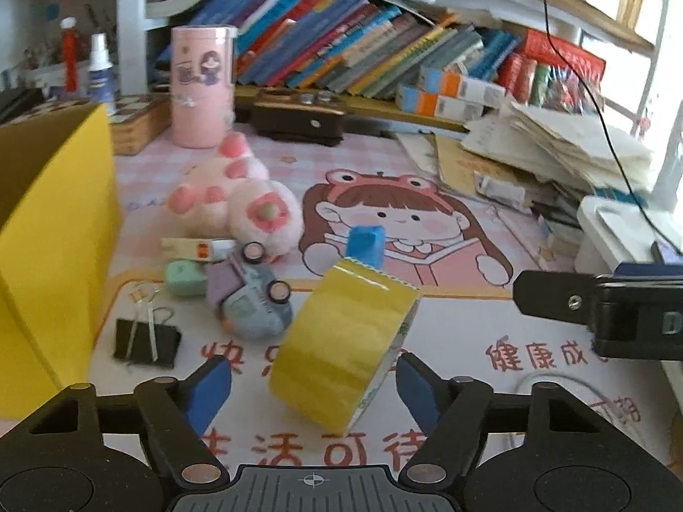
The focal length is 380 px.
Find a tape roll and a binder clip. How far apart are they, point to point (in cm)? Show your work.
Tape roll: at (346, 337), depth ≈ 15.9 cm
Binder clip: at (149, 342), depth ≈ 21.3 cm
Offset across the image ≈ 11.4 cm
Depth offset = 21.3 - 15.9 = 5.4 cm
Straight-line distance = √(offset across the image² + depth offset²) = √(11.4² + 5.4²) = 12.6 cm
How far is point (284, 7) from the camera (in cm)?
51.5
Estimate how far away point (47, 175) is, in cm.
16.0
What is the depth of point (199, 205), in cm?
26.8
